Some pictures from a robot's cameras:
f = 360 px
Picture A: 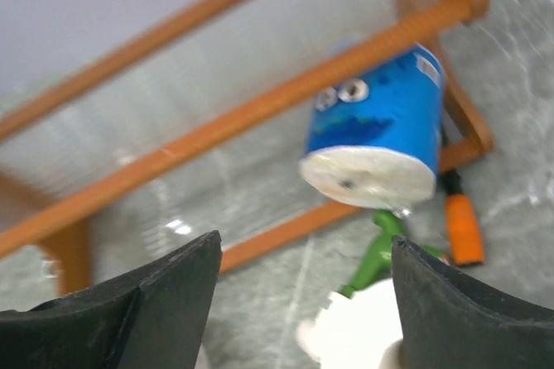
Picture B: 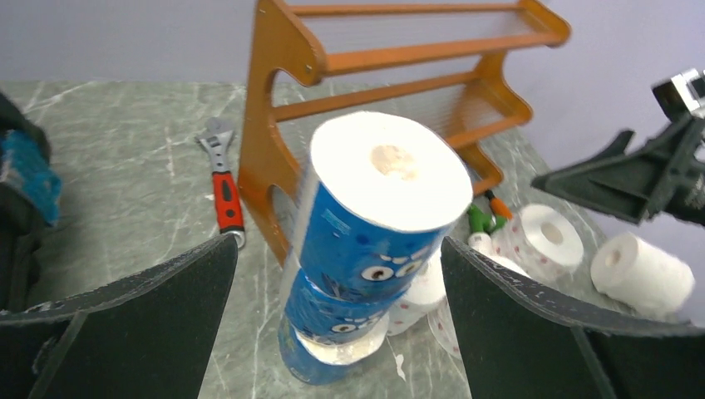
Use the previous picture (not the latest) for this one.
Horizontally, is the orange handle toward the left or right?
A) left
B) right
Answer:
B) right
